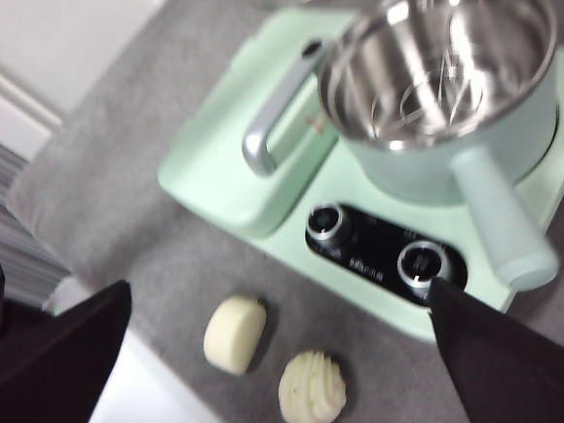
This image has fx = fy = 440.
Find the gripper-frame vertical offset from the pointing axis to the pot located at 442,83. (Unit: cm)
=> Move 2.7 cm up.
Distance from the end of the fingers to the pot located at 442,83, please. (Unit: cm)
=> My estimate: 25.6 cm.
